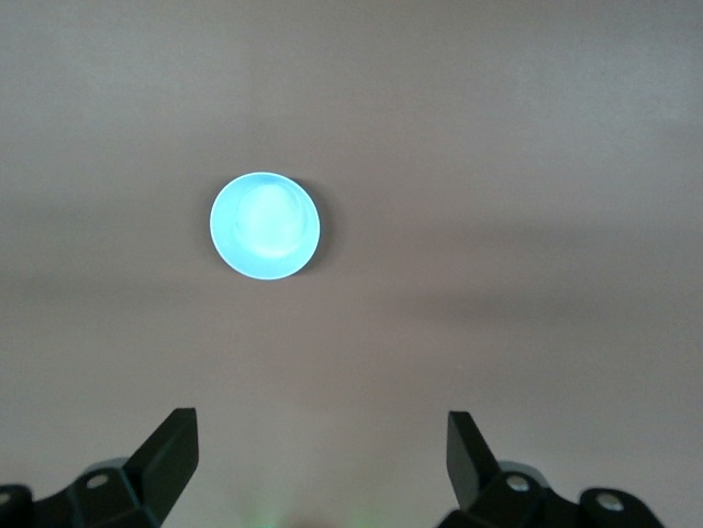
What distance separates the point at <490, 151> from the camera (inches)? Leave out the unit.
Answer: 19.2
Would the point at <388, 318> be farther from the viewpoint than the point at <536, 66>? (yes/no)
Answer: yes
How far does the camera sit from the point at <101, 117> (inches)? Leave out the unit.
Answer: 18.4
